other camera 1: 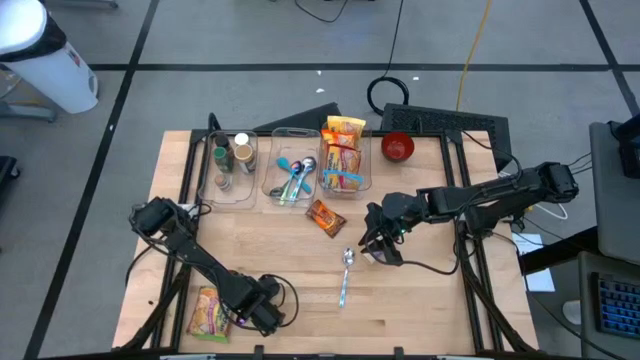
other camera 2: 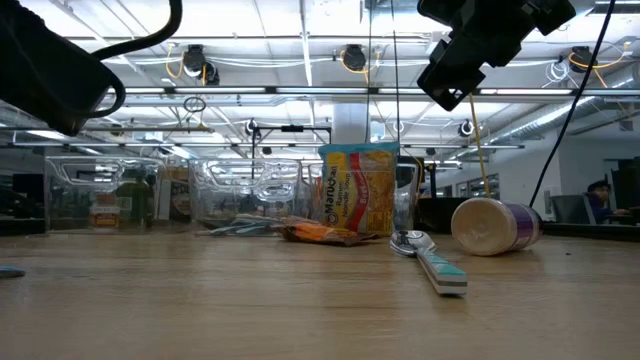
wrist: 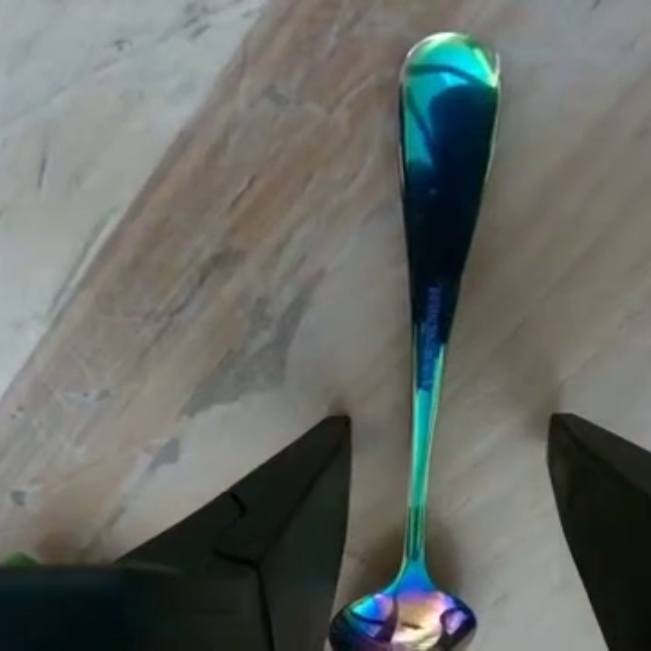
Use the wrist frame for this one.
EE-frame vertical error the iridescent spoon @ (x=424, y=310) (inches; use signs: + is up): +1.0
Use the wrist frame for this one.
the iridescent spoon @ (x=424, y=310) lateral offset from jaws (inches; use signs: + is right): -0.2
